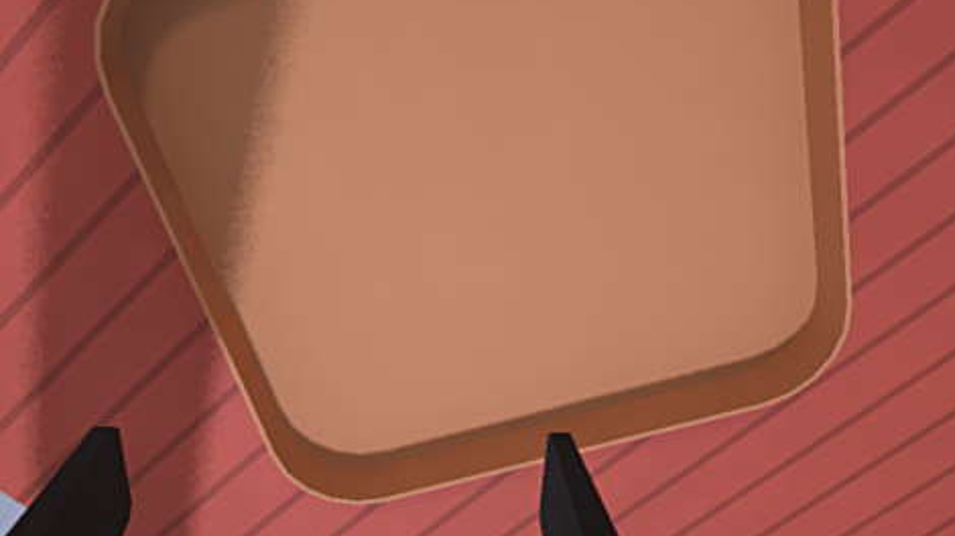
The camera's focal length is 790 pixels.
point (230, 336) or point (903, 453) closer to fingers Point (230, 336).
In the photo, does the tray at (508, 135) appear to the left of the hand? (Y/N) N.
